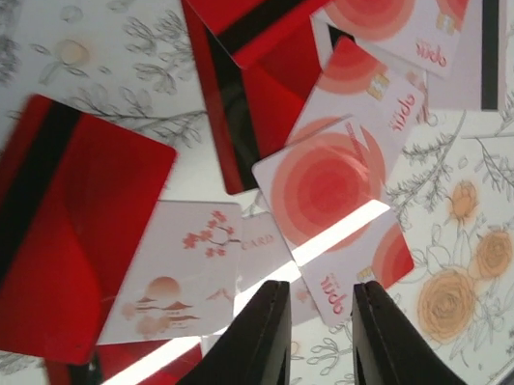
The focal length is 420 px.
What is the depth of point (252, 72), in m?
0.174
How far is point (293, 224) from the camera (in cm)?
18.4
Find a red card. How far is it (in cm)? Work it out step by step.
Location: (25, 292)
Edge pixels: (0, 349), (98, 118)
Apparent size = √((98 − 0)² + (349 − 118)²) = 251 px
Physical size ≈ 8.6 cm
Depth = focal length × physical size ÷ apparent size = 420 × 8.6 ÷ 251 = 14.4 cm
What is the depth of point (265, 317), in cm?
7.2
